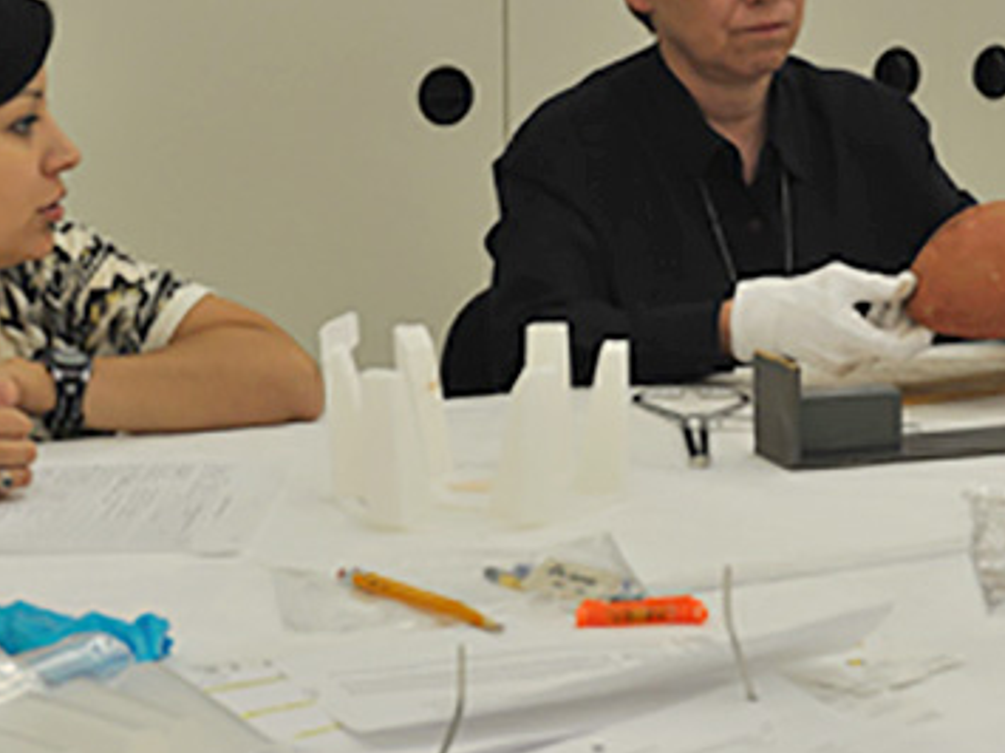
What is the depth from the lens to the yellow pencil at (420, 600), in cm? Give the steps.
Edge pixels: (337, 573), (501, 627)
Real span across the view ~ 10.6 cm
Span in pixels = sqrt((501 - 337)**2 + (627 - 573)**2) = 173 px
Focal length ~ 2030 px
Distance from the camera = focal length * real span / span in pixels = 2030 * 10.6 / 173 = 124.4 cm
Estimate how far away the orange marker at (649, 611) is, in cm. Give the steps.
Edge pixels: (574, 613), (708, 610)
Real span across the view ~ 8.0 cm
Span in pixels = sqrt((708 - 574)**2 + (613 - 610)**2) = 134 px
Distance from the camera = focal length * real span / span in pixels = 2030 * 8.0 / 134 = 121.2 cm
